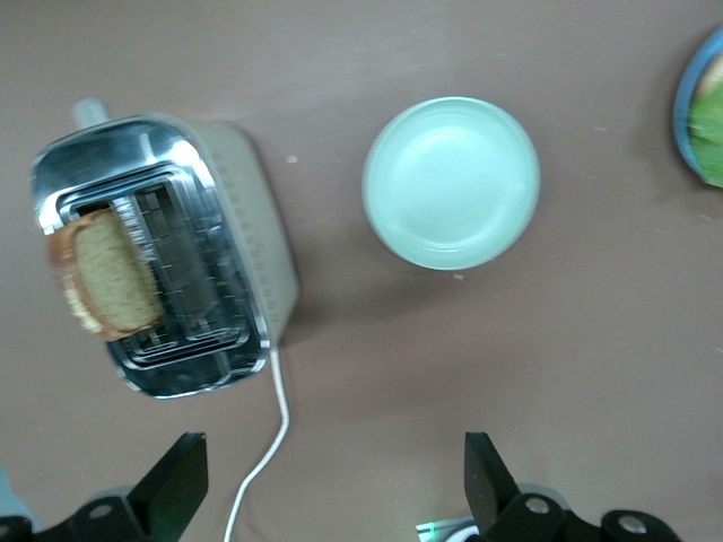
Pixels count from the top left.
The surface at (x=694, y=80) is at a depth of 18.9 in.
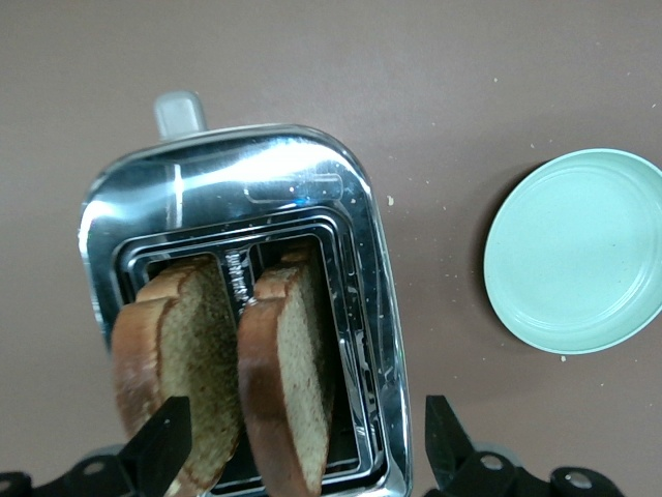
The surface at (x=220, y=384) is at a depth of 8.6 in.
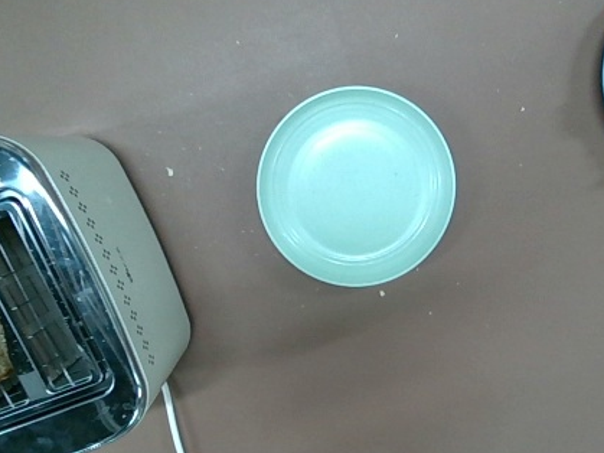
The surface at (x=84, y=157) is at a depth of 19.5 in.
